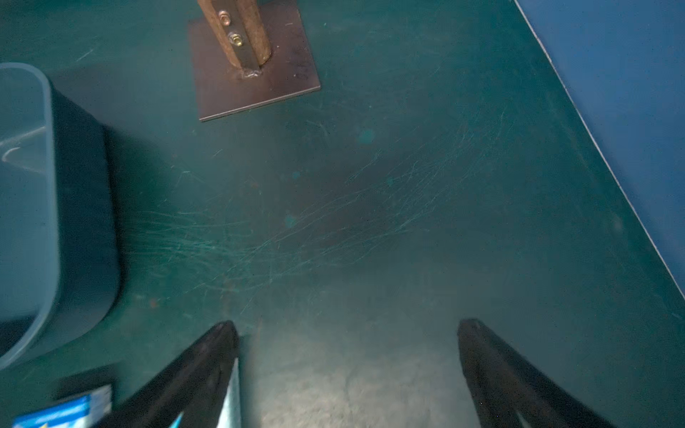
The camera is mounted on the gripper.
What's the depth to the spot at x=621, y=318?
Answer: 21.8 centimeters
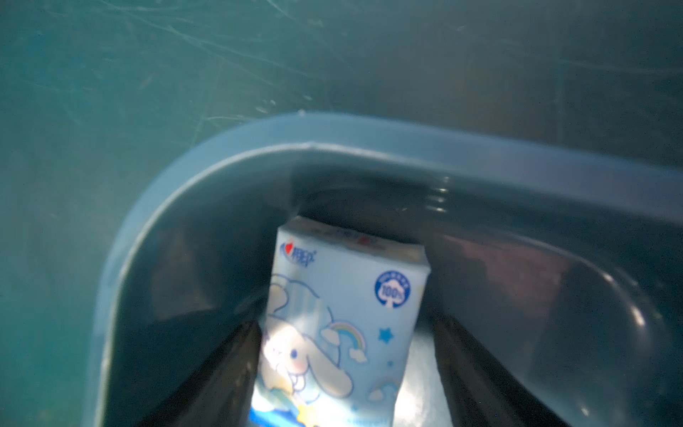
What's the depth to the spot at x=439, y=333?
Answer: 9.2 centimeters
